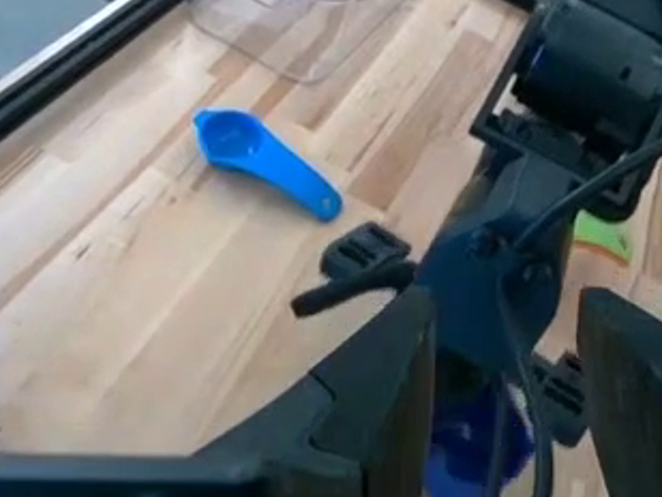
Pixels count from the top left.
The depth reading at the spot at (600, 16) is 0.286 m.
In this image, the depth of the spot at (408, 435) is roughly 0.079 m.
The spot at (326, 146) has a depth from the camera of 0.614 m.
